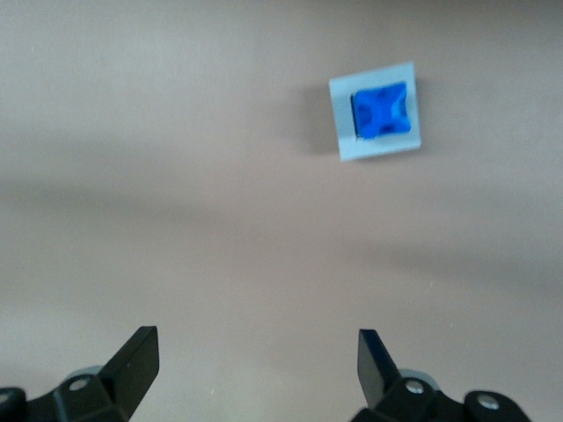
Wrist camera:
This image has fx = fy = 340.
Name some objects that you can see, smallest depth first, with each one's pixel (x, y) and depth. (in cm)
1. blue plastic block: [377, 112]; 37.5 cm
2. light blue square box: [350, 148]; 39.2 cm

